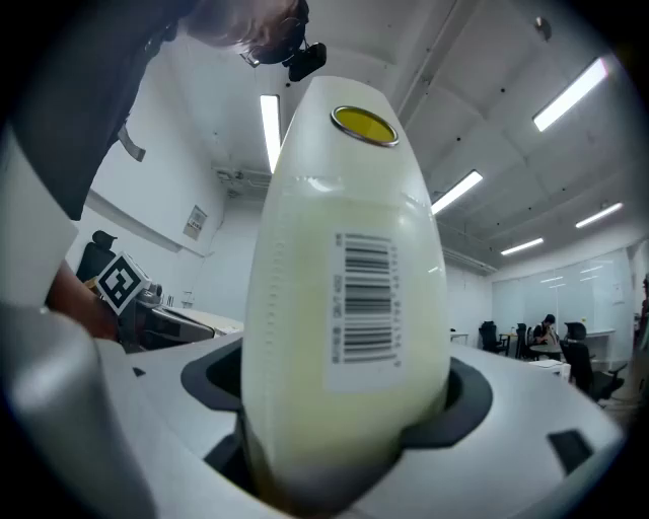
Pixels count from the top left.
Operator: Using depth, how far is the point at [220, 210] from the point at [250, 234] (feet)? No need to be exact.
Robot: 3 ft.
Operator: Which is closer: the point at [250, 234], the point at [253, 167]?
Robot: The point at [253, 167].
Operator: Need to know if the point at [439, 151] is further from the camera than the point at [236, 192].
Robot: No.
Operator: Find the difference in distance from the camera, the point at [220, 210] versus the point at [233, 165]. Measure in feet. No need to be exact.
Robot: 2 ft.
Operator: Tell me the distance between the camera and the point at [454, 226]. Measure in feet. No need to be exact.
Robot: 12 ft.
Operator: Could you work out the distance between the point at [233, 165] and the point at [236, 192] (feet)? No need to be exact.
Robot: 3 ft.
